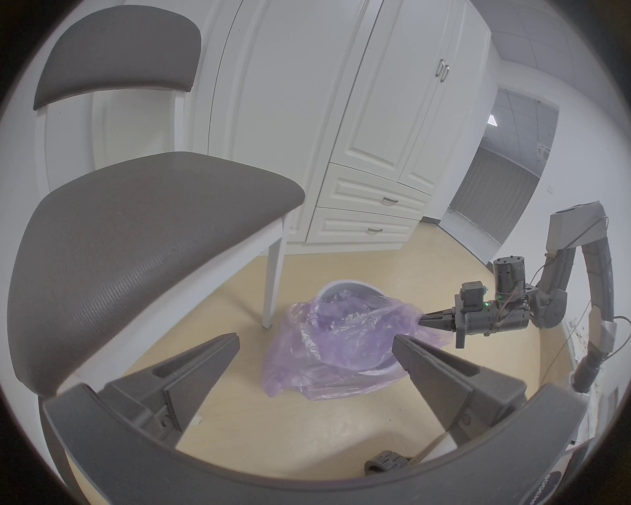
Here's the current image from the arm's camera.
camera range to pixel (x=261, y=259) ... 741 mm
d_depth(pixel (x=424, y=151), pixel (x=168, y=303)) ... 556 mm
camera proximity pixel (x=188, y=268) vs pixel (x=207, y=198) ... pixel (x=188, y=268)
